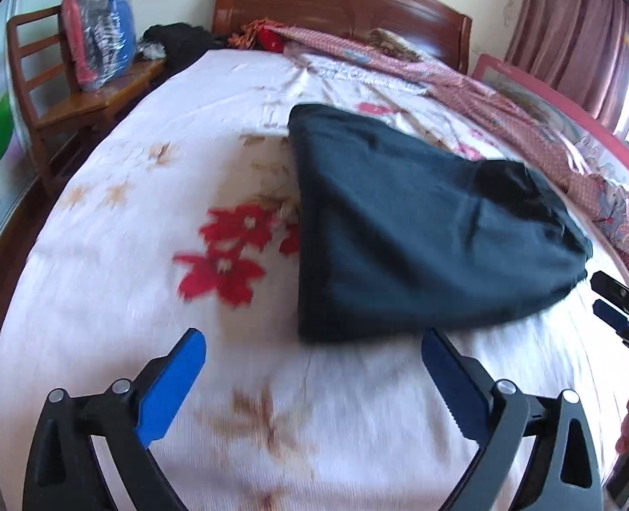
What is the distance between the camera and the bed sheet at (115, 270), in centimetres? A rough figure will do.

14 cm

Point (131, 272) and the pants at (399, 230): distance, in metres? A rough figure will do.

0.16 m

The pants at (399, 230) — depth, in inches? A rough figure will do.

5 in

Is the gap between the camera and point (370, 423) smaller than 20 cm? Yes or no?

yes

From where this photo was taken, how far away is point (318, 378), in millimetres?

127 mm

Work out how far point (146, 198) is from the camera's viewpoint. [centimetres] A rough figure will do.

19 cm

